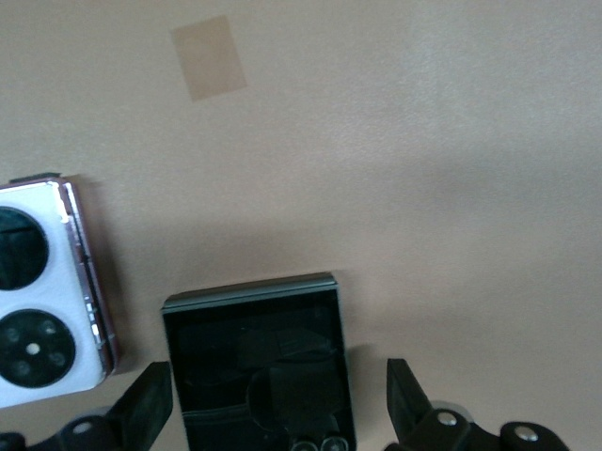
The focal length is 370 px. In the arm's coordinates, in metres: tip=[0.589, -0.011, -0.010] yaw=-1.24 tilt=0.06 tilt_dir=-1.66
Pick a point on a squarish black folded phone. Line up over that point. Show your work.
Squarish black folded phone: at (259, 361)
Going straight down, the gripper lands at: (281, 367)
Error right in the picture ≈ -0.009 m
Error up in the picture ≈ 0.010 m
Picture right, in the arm's axes = (cos(yaw), sin(yaw)) = (cos(-1.24), sin(-1.24)) = (0.325, -0.946)
Picture up, in the arm's axes = (-sin(yaw), cos(yaw)) = (0.946, 0.325)
Move = error right × picture right + error up × picture up = -0.009 × (0.325, -0.946) + 0.010 × (0.946, 0.325) = (0.007, 0.012) m
Target = tip + move = (0.589, -0.011) + (0.007, 0.012) = (0.596, 0.001) m
Length of the move = √(0.007² + 0.012²) = 0.014 m
Already lined up (within 0.02 m)? 0.014 < 0.02, so yes
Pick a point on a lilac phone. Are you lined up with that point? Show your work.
Lilac phone: at (42, 301)
Going straight down, the gripper lands at: (281, 367)
Error right in the picture ≈ -0.092 m
Error up in the picture ≈ 0.038 m
Picture right, in the arm's axes = (cos(yaw), sin(yaw)) = (cos(-1.24), sin(-1.24)) = (0.325, -0.946)
Picture up, in the arm's axes = (-sin(yaw), cos(yaw)) = (0.946, 0.325)
Move = error right × picture right + error up × picture up = -0.092 × (0.325, -0.946) + 0.038 × (0.946, 0.325) = (0.006, 0.099) m
Target = tip + move = (0.589, -0.011) + (0.006, 0.099) = (0.595, 0.088) m
Length of the move = √(0.006² + 0.099²) = 0.099 m
Lined up (within 0.02 m)? 0.099 ≥ 0.02, so no
